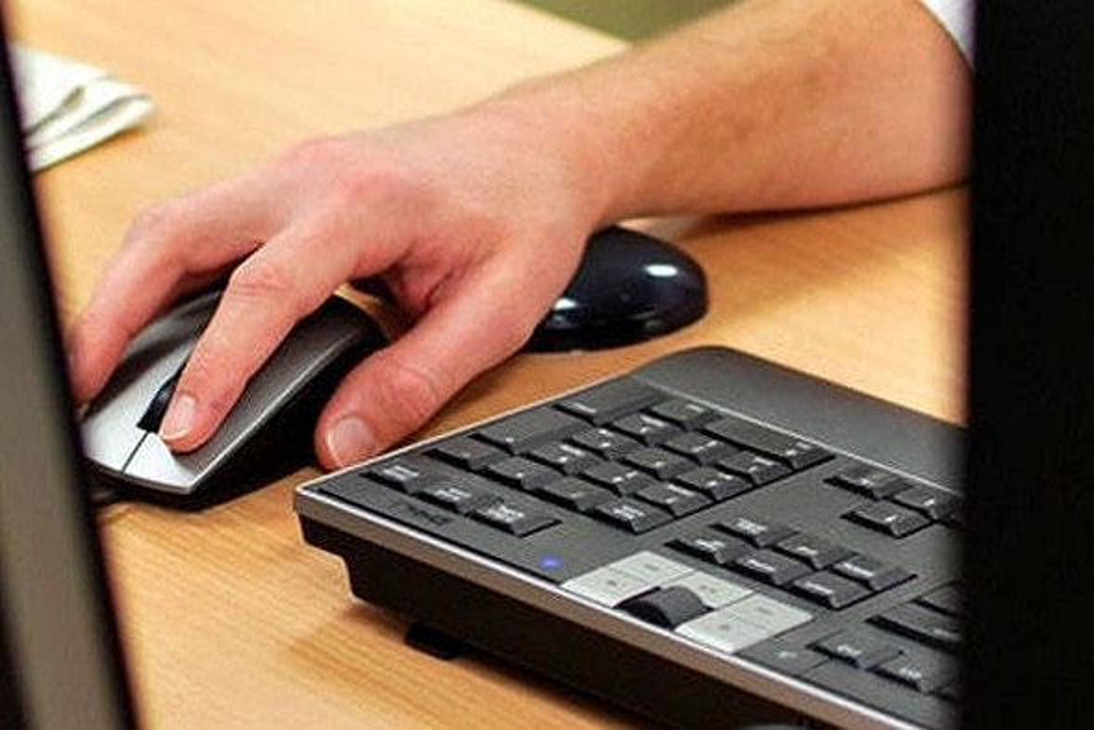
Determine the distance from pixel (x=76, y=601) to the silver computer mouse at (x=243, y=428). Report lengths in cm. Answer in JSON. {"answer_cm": 42.0}
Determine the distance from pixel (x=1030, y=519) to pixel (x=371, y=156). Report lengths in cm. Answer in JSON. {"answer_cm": 55.4}
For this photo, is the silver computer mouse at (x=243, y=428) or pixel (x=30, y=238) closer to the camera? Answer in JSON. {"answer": "pixel (x=30, y=238)"}
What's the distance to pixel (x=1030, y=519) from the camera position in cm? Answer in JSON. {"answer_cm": 61.4}
